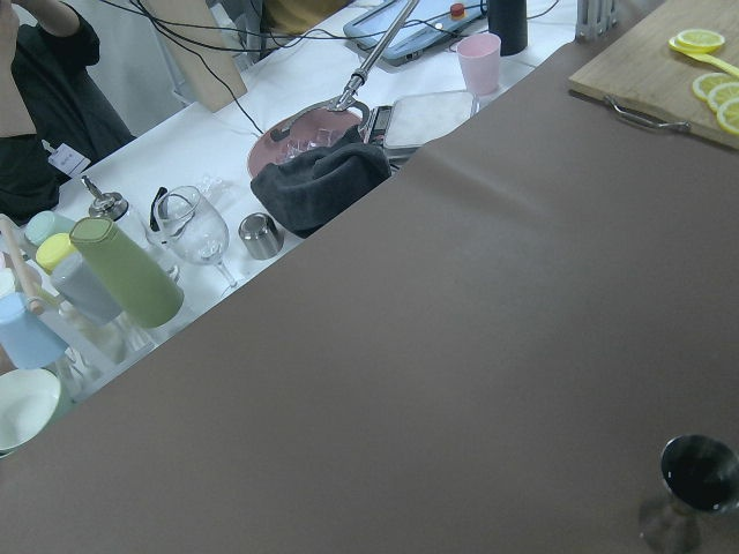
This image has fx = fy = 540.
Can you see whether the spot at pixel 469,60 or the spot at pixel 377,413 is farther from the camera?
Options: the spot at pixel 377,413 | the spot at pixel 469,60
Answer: the spot at pixel 469,60
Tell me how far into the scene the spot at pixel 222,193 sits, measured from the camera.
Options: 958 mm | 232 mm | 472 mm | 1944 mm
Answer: 958 mm
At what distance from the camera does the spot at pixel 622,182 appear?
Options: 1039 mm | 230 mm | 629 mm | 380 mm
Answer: 629 mm
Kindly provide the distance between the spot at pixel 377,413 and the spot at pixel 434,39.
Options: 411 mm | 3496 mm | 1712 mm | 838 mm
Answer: 838 mm
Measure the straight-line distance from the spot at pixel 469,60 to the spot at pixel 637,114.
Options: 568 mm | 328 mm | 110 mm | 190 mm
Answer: 328 mm
